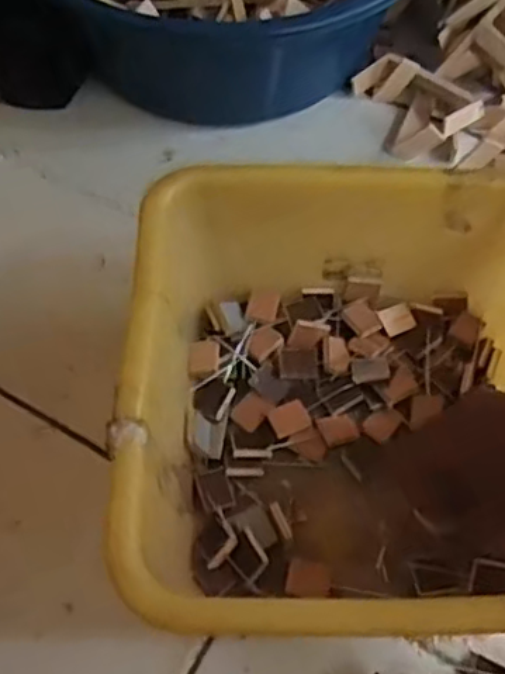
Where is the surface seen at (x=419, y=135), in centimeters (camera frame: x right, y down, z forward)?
(13.6, -16.3, 64.2)

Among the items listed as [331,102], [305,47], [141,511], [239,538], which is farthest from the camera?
[331,102]

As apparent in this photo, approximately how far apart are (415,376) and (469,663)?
17.1 cm

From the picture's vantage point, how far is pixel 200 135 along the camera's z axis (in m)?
0.674

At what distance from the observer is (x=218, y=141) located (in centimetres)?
67.4

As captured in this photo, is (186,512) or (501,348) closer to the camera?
(186,512)

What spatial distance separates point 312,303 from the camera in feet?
1.821

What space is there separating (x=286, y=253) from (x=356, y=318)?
0.218 feet

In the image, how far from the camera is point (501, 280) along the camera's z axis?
0.538 metres

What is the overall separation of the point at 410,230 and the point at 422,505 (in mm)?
177

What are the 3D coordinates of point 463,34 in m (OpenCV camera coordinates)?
(0.179, -0.255, 0.661)

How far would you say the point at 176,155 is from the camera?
0.662m

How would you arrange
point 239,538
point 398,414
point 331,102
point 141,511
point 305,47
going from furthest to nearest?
point 331,102 → point 305,47 → point 398,414 → point 239,538 → point 141,511

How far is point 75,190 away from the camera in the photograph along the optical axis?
638 mm

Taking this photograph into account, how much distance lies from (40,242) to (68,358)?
0.340ft

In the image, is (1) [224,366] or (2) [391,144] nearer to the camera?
(1) [224,366]

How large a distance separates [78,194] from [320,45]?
227 mm

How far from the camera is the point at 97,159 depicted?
25.74 inches

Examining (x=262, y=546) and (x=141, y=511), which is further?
(x=262, y=546)

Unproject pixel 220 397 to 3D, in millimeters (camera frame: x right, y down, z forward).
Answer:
(-21, 39, 528)

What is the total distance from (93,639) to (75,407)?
0.148m

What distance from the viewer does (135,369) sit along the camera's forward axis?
0.422 m

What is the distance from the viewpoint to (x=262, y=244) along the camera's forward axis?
0.538 meters
